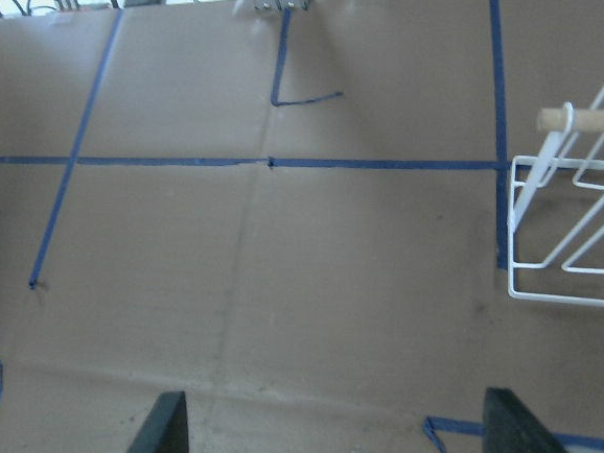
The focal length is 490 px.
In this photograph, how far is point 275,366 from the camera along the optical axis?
0.44 metres

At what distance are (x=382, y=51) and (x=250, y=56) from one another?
15.8cm

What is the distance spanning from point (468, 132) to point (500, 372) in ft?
0.76

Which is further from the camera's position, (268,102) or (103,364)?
(268,102)

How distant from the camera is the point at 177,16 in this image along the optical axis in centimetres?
63.8

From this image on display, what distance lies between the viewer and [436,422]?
40.0 cm

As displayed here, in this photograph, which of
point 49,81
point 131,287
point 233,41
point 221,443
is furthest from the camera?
point 49,81

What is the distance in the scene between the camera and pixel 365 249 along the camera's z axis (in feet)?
1.53

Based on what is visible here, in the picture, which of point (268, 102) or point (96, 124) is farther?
point (96, 124)

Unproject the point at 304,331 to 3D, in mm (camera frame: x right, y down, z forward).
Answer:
(2, 97, 450)

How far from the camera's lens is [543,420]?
38.4cm

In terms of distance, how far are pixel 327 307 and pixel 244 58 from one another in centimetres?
32.3

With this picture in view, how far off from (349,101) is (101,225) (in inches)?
12.13

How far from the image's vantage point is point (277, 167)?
0.52 metres

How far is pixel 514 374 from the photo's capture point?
401mm

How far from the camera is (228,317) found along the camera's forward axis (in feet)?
1.54

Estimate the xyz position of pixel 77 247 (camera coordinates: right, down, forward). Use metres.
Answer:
(-0.250, 0.024, 0.539)

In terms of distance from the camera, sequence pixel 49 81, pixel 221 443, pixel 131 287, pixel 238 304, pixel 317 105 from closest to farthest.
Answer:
pixel 221 443
pixel 238 304
pixel 131 287
pixel 317 105
pixel 49 81

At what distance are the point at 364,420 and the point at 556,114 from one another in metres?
0.28

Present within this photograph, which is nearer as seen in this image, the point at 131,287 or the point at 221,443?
the point at 221,443

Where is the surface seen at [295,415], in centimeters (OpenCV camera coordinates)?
(-0.6, 16.6, 42.5)

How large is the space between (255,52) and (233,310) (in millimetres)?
314

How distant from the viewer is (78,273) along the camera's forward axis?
0.53m
